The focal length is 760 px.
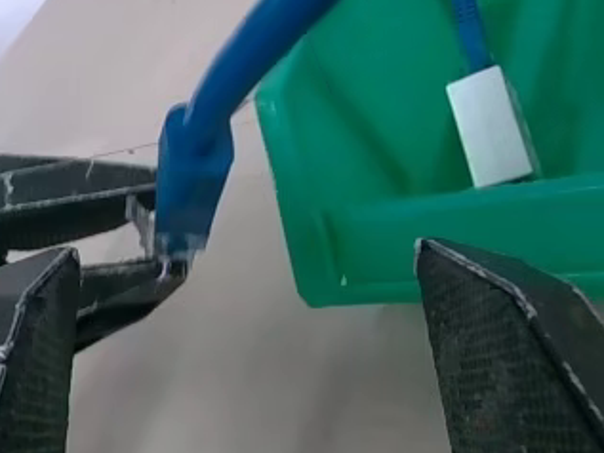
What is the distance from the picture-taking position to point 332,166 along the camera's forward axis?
199mm

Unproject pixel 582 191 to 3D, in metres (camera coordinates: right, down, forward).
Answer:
(0.057, -0.008, 0.167)

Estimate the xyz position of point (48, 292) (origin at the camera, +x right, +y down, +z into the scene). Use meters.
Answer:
(-0.028, 0.007, 0.081)

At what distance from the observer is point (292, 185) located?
0.189 m

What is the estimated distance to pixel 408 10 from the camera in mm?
233

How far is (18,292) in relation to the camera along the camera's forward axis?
7.6 cm

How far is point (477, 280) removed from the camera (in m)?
0.088

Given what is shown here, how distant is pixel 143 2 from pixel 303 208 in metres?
0.457

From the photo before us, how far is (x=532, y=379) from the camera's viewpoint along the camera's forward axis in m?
0.075

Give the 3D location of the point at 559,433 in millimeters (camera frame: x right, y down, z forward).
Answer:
(22, 18, 71)

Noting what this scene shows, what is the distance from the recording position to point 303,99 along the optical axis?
19.3 cm

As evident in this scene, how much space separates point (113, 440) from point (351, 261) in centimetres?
12.3

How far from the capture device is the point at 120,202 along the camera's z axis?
0.146 m

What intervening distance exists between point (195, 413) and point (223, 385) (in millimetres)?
13

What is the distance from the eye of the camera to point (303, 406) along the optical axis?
23.0 centimetres
